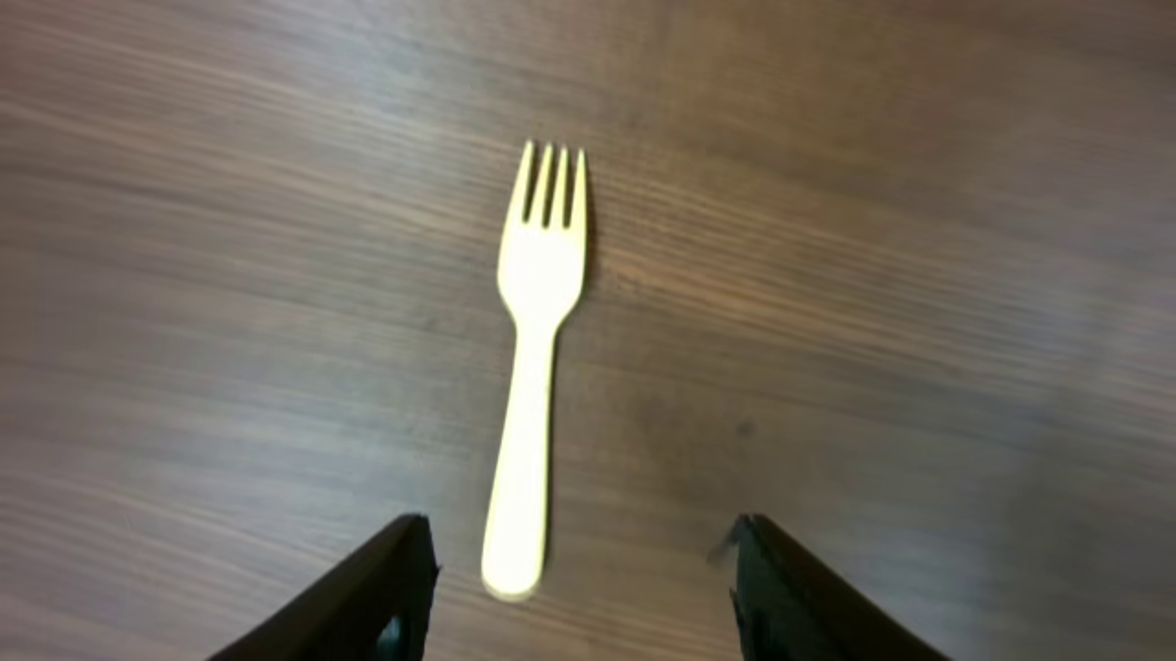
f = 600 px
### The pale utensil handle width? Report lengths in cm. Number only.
1.8

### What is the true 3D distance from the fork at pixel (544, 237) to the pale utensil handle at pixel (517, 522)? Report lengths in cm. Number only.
10.4

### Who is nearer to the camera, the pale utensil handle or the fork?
fork

